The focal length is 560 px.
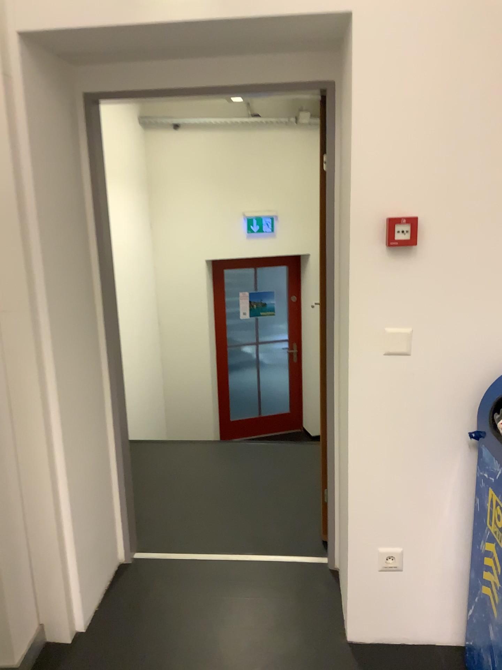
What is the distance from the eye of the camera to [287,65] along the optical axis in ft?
6.63

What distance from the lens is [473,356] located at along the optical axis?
1.78 meters

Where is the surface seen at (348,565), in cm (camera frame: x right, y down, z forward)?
(36, 88, 207)

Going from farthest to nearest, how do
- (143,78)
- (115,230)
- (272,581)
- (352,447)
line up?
1. (115,230)
2. (272,581)
3. (143,78)
4. (352,447)

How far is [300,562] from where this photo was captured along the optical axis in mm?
2488

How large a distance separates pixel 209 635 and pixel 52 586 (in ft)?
2.01

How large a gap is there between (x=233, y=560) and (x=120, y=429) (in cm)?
79

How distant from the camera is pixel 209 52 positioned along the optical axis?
1.99 metres

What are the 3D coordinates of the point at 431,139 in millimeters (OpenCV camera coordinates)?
(539, -560, 1650)

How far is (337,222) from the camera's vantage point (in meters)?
2.12

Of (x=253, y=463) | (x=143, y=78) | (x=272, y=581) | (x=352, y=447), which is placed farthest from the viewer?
(x=253, y=463)

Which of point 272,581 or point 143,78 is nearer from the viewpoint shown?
point 143,78

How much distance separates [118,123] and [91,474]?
370 cm

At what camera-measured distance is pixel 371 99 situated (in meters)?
1.65

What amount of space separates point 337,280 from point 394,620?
1.27 m

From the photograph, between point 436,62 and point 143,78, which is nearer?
point 436,62

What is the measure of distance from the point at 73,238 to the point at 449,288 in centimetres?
133

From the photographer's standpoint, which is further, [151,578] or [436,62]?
[151,578]

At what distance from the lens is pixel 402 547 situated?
1.95 m

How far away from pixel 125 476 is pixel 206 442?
1551 mm

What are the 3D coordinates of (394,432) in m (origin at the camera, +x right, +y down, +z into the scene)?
(0.48, 0.35, 1.86)

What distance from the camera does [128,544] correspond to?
255 cm

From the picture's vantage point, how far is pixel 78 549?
2.10 m
